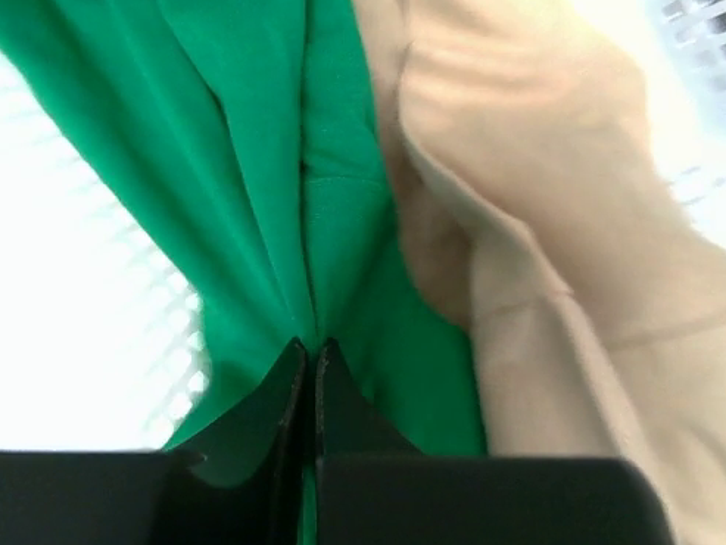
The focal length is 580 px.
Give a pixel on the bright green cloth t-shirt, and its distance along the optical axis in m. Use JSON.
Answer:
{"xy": [236, 102], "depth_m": 0.164}

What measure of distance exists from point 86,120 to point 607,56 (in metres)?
0.17

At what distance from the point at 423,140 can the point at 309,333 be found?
0.07 metres

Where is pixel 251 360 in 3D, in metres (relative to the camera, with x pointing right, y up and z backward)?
(-0.035, -0.027, -0.179)

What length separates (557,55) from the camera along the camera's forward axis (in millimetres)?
193

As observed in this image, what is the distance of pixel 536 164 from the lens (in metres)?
0.18

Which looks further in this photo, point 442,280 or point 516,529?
point 442,280

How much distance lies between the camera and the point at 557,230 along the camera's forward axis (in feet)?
0.59

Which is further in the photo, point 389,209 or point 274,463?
point 389,209

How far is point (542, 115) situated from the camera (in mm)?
190

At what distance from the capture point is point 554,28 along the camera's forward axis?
0.19 m

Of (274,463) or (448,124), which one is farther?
(448,124)

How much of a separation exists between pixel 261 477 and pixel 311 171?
0.12 meters

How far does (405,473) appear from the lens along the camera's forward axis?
3.3cm

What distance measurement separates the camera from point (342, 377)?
0.377 ft

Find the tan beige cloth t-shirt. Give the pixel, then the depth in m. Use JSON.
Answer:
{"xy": [530, 264], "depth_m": 0.164}

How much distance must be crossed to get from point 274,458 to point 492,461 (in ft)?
0.16

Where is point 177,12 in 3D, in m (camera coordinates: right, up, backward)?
(-0.054, 0.076, -0.167)

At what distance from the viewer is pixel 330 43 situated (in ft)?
0.57
